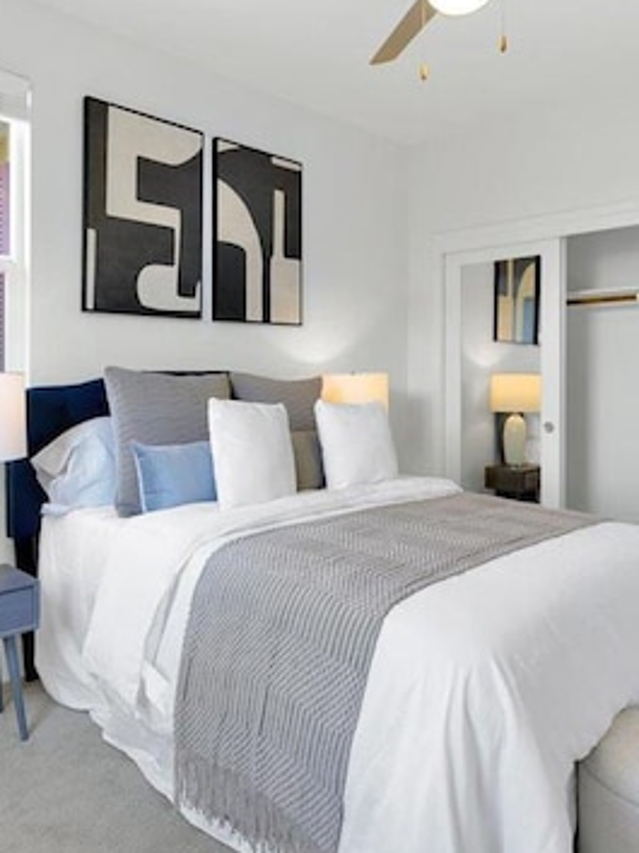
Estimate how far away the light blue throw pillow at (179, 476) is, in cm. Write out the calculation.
Opposite edges: (136, 478), (215, 478)
Real size ≈ 29.6 cm
Size in the image = 215 − 136 = 79 px
Focal length ≈ 690 px
Depth = focal length × real size ÷ size in the image = 690 × 29.6 ÷ 79 = 258.5 cm
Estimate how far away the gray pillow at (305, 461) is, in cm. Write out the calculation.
Opposite edges: (304, 430), (311, 490)
Real size ≈ 26.8 cm
Size in the image = √((311 − 304)² + (490 − 430)²) = 60 px
Depth = focal length × real size ÷ size in the image = 690 × 26.8 ÷ 60 = 308.2 cm
